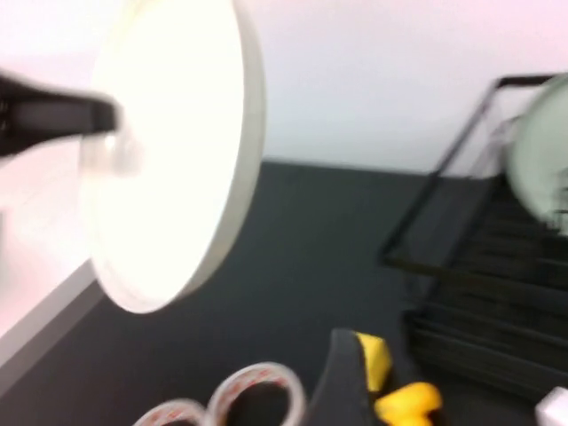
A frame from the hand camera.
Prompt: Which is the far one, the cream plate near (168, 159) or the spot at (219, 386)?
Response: the spot at (219, 386)

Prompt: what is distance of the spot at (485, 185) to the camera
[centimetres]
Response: 63.5cm

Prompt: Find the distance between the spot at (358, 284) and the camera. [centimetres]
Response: 58.0cm

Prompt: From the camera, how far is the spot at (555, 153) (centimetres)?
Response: 51.0cm

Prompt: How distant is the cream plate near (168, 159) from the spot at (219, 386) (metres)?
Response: 0.286m

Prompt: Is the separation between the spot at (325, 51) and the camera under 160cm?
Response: yes

